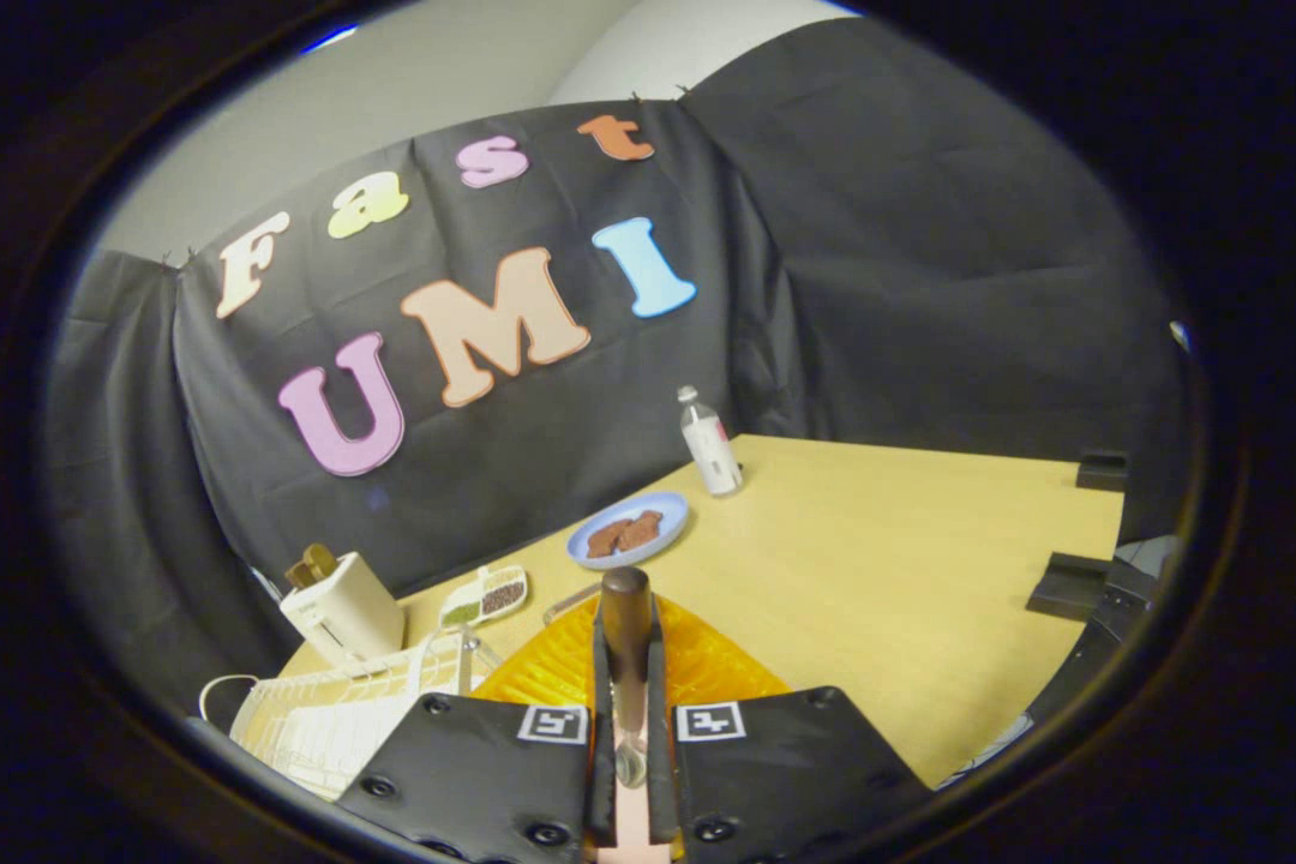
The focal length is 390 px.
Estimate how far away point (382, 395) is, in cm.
75.7
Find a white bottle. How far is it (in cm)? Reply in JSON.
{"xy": [705, 436], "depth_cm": 60.2}
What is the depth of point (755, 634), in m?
0.300
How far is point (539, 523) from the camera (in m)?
0.909
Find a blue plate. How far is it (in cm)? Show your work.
Pixel: (663, 502)
Endpoints: (570, 556), (688, 508)
Apparent size = √((688 − 570)² + (556 − 508)²) = 127 px
Actual size ≈ 20.8 cm
Distance = focal length × actual size / apparent size = 390 × 20.8 / 127 = 63.9 cm
